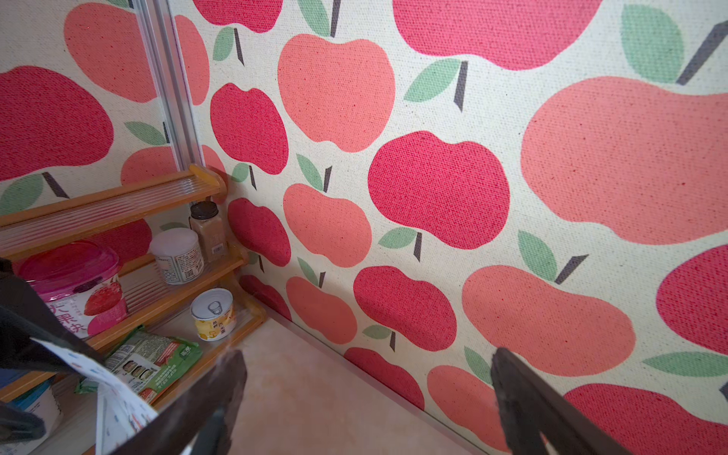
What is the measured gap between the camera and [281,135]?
1.420 ft

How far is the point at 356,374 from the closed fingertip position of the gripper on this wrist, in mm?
495

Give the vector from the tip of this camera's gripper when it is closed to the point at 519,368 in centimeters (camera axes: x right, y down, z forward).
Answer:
(5.0, -0.4, -1.1)

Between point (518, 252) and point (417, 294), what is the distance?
16.2cm

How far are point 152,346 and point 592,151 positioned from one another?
732 mm

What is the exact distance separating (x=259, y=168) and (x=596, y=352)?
57.1 centimetres

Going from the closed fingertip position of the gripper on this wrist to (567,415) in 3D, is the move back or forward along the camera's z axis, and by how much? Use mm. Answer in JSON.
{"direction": "back", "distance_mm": 30}

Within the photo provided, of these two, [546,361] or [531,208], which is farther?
[546,361]

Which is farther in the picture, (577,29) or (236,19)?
(236,19)

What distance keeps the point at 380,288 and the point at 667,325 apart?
0.345 m

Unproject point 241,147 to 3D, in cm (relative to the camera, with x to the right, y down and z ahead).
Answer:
(-23.8, -12.9, 48.6)

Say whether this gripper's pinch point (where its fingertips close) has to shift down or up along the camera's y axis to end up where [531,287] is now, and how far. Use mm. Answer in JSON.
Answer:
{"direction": "down", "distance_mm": 31}

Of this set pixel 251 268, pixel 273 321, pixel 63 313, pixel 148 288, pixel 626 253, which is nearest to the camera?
pixel 626 253

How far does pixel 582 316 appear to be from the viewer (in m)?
0.307

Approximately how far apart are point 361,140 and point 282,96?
0.153 m

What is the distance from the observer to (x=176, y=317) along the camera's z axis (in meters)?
0.557

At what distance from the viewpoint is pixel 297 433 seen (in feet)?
1.408

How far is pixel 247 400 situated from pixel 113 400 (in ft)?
1.018

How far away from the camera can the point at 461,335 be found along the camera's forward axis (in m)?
0.401

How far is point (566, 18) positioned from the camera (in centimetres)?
23.0

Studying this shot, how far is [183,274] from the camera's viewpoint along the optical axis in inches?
17.85

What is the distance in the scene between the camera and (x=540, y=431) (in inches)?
2.91

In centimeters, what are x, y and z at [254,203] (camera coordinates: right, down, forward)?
(-23.0, -3.1, 52.8)

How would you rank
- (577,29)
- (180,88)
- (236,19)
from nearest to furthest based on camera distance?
(577,29), (236,19), (180,88)

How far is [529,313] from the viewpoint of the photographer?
13.31 inches

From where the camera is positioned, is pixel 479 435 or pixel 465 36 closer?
pixel 465 36

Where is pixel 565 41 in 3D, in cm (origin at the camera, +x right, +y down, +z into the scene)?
(18.5, -15.4, 23.5)
